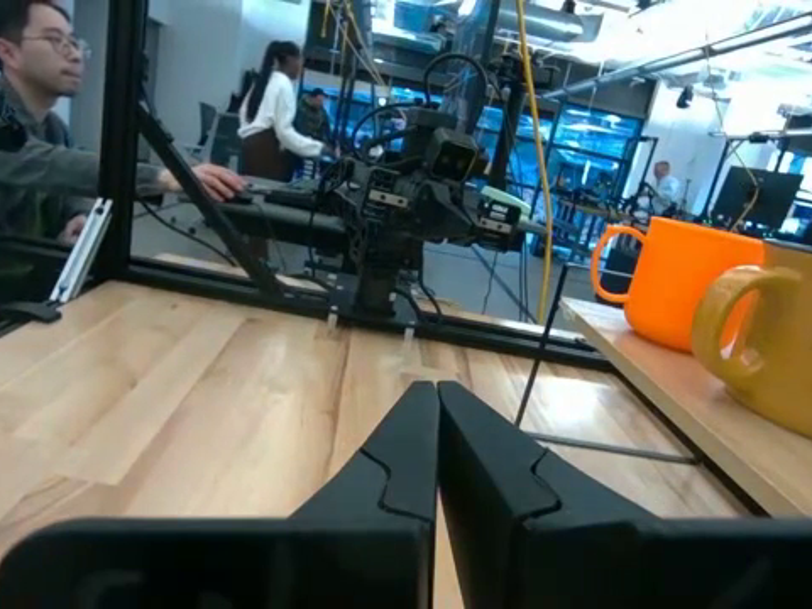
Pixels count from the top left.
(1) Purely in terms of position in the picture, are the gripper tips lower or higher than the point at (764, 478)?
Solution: higher
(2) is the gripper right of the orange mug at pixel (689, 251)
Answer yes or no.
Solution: no
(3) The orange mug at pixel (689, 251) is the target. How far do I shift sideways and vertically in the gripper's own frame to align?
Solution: 7.9 inches right / 1.7 inches down
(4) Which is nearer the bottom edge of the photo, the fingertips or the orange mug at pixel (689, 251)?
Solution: the fingertips
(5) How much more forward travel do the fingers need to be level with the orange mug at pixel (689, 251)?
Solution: approximately 11.0 inches
